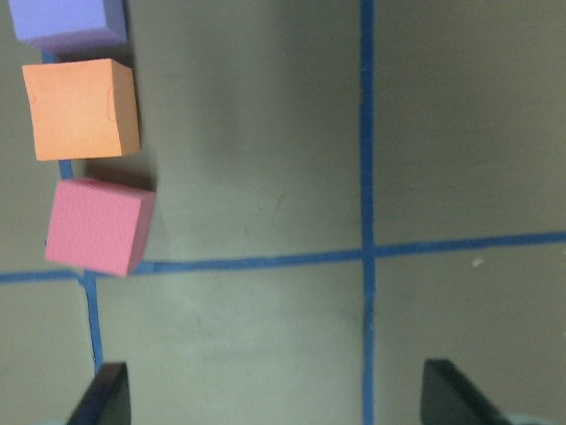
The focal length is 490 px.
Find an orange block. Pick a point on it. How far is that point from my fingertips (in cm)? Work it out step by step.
Where the fingertips would meet: pixel (275, 367), depth ~ 15.9 cm
Orange block: pixel (81, 101), depth ~ 31.9 cm
Forward = object depth - fingertip depth = 31.9 - 15.9 = 16.0 cm
Right of the fingertips ~ -11.5 cm
Down from the fingertips ~ -13.5 cm
Distance = sqrt(forward**2 + right**2 + down**2) = sqrt(16.0**2 + (-11.5)**2 + (-13.5)**2) = 23.9 cm
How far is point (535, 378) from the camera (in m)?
0.43
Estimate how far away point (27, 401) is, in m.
0.45
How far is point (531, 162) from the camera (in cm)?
38.1
